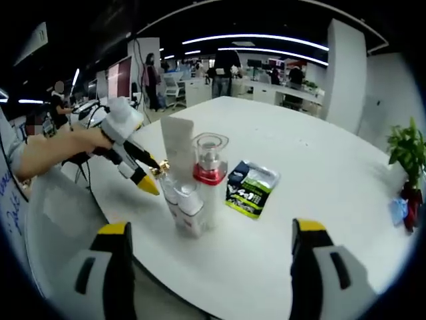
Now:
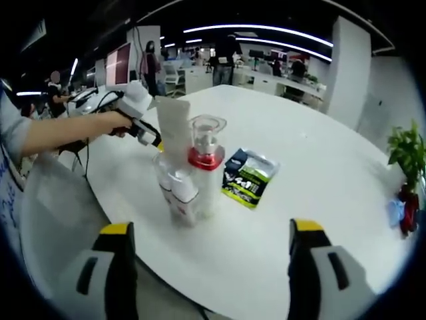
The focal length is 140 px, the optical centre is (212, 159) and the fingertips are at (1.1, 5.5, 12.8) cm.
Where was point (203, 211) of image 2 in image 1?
[207, 222]
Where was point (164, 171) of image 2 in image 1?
[170, 186]
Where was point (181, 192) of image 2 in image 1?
[187, 206]
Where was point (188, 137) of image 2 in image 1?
[192, 154]
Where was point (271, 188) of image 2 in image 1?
[273, 198]
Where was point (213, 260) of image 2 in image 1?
[218, 268]
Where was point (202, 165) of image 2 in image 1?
[206, 180]
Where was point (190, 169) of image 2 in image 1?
[195, 184]
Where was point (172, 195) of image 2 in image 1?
[178, 209]
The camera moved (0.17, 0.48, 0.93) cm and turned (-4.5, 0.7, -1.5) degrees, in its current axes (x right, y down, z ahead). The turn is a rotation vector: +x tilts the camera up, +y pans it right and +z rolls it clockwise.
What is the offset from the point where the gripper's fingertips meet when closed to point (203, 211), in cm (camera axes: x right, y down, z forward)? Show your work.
Match in image 1: (207, 222)
Lens distortion: small
Corrected for the turn = (207, 222) rotated by (4.5, -0.7, 1.5) degrees = (204, 209)
Disparity in y = 209 - 211 = -2 px, too small to triangulate
Depth: about 21.3 cm
Right of the camera: about -1.4 cm
Down from the camera: about 8.2 cm
Offset = (right, down, depth) - fingertips = (-1.4, 8.2, 21.3) - (1.1, 5.5, 12.8) = (-2.5, 2.7, 8.5) cm
Would closing now pinch that exact spot? no
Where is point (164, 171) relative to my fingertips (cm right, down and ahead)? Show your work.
Match in image 1: (170, 186)
Lens distortion: small
Corrected for the turn = (170, 186) rotated by (4.5, -0.7, 1.5) degrees = (168, 174)
Disparity in x = 168 - 164 = 4 px, too small to triangulate
Depth: about 16.1 cm
Right of the camera: about -5.7 cm
Down from the camera: about 1.4 cm
Offset = (right, down, depth) - fingertips = (-5.7, 1.4, 16.1) - (1.1, 5.5, 12.8) = (-6.8, -4.1, 3.3) cm
Would closing now pinch that exact spot? no
